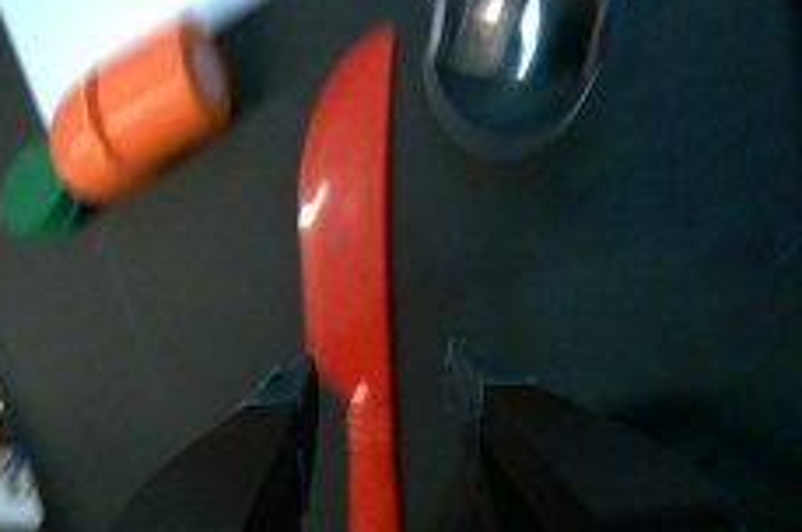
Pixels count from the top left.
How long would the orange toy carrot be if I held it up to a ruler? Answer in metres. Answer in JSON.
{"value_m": 0.076}
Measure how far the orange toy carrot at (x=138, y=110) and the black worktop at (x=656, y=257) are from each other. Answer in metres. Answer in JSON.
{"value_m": 0.198}
